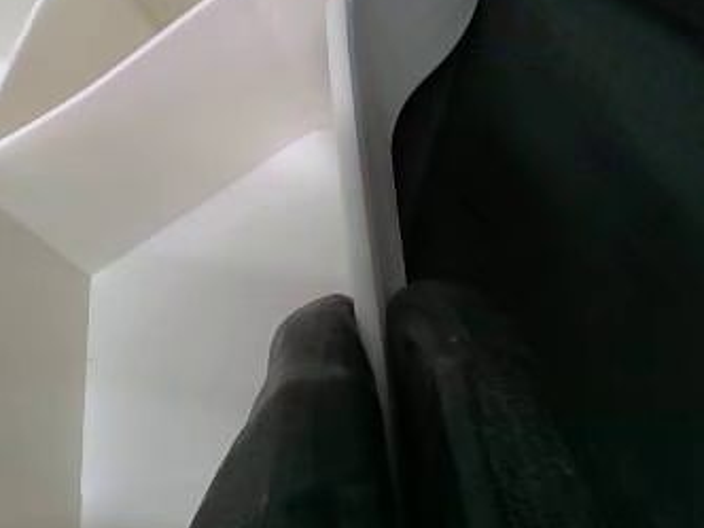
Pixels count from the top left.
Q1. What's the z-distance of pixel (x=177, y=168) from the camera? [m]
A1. Approximately 0.136 meters.

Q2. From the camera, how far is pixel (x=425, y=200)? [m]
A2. Around 0.121 meters.

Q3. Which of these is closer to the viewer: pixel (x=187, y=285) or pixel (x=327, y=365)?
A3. That's pixel (x=327, y=365).

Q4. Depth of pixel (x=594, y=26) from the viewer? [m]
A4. Pixel (x=594, y=26) sits about 0.123 meters away.

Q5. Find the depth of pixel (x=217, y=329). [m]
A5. The camera is 0.132 meters from pixel (x=217, y=329).

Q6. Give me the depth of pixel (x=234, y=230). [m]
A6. 0.138 meters or so.

